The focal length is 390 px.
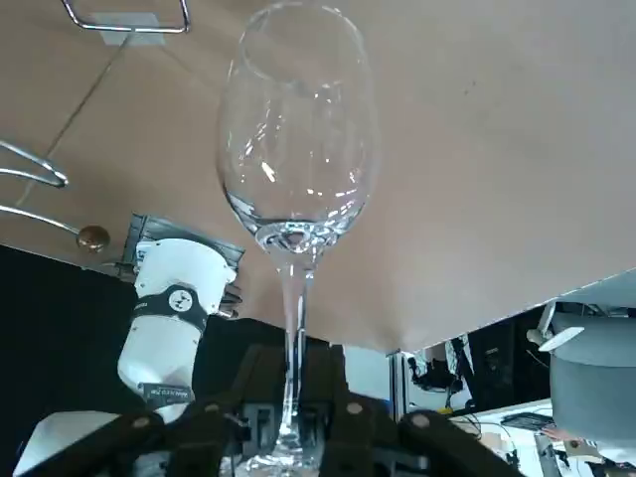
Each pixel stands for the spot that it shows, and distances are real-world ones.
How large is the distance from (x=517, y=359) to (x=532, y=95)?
5.496 feet

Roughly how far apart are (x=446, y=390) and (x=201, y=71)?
2.30 meters

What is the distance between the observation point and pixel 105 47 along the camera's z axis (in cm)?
40.4

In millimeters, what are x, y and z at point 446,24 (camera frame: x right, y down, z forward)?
(119, -206, 360)

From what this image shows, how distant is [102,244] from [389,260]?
523 mm

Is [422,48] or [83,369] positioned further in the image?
[83,369]

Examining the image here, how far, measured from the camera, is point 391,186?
1.784 feet

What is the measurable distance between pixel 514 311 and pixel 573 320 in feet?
1.86

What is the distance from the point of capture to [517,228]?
59.7cm

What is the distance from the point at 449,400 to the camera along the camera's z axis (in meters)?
2.24

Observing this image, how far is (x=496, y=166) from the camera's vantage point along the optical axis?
498mm

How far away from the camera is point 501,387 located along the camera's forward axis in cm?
179.9

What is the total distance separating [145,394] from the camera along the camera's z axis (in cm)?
57.9

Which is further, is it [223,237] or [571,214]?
[223,237]

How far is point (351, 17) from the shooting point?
361 mm

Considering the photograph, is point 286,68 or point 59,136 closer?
point 286,68

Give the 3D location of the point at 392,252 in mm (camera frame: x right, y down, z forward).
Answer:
(125, 18, 678)

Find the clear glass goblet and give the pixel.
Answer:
[298,149]
